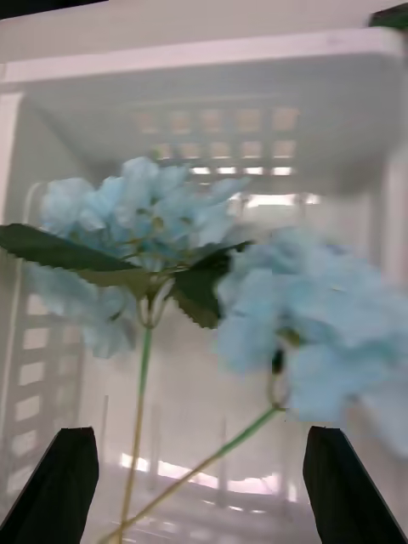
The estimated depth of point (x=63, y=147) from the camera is 27 cm.
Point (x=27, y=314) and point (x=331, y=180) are 26 cm apart.
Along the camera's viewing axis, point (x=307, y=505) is 25 cm out.
